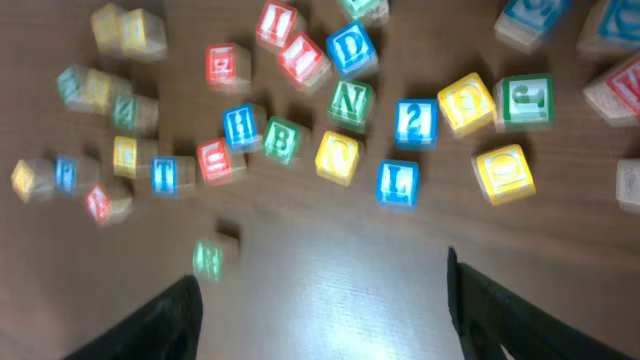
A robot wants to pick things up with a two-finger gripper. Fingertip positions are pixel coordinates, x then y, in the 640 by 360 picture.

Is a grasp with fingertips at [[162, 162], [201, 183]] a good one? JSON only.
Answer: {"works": true}

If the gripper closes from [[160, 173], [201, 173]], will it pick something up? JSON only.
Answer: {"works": true}

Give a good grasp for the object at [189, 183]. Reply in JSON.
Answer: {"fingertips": [[164, 146], [204, 193]]}

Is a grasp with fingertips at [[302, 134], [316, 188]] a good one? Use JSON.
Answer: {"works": false, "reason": "slips"}

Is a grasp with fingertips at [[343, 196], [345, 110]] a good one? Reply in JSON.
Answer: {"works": false, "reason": "blocked"}

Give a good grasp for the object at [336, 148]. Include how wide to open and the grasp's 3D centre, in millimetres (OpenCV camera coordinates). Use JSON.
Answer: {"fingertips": [[316, 144], [373, 164]], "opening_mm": 53, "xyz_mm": [24, -21, 284]}

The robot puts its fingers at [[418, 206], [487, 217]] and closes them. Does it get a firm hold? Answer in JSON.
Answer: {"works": false, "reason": "finger_hits_object"}

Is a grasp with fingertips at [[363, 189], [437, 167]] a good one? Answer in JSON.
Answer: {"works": true}

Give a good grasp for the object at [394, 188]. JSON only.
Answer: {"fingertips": [[368, 175], [432, 183]]}

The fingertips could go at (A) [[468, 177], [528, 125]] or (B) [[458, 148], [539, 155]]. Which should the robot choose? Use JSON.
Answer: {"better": "B", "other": "blocked"}

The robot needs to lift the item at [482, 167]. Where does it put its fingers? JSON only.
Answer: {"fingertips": [[462, 181], [533, 157]]}

